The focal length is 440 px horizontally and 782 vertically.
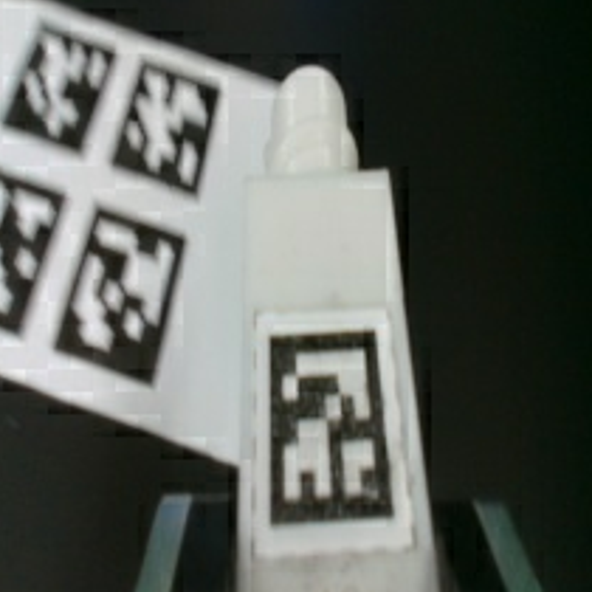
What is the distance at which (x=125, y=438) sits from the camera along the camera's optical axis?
175 mm

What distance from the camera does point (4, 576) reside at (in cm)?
15.8

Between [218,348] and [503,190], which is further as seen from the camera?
[503,190]

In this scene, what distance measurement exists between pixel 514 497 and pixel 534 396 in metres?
0.030

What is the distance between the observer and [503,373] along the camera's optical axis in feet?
0.636

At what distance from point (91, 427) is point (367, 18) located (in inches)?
7.62

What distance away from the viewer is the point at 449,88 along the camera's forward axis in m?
0.248

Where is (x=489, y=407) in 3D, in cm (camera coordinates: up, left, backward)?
(-2.7, -8.2, -18.8)

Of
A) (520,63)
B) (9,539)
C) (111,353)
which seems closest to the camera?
(9,539)

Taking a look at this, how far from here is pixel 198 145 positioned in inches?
8.74

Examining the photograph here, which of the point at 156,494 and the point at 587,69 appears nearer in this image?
the point at 156,494

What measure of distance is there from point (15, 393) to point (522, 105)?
0.261 meters

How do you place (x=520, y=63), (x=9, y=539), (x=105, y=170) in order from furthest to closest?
(x=520, y=63), (x=105, y=170), (x=9, y=539)

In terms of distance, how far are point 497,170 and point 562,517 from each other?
10.3 centimetres

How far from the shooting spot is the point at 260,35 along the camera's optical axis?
0.252 metres

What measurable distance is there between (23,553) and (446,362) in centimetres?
17.0

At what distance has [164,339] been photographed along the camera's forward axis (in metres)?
0.188

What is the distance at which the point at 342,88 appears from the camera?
24.2cm

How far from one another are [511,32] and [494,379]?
0.461 ft

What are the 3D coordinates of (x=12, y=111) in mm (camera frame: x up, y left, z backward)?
(52, 140, -223)

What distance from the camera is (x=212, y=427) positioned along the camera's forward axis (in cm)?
17.8

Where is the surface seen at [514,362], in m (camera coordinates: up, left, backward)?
(-0.016, -0.096, -0.196)

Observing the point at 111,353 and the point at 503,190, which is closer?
the point at 111,353
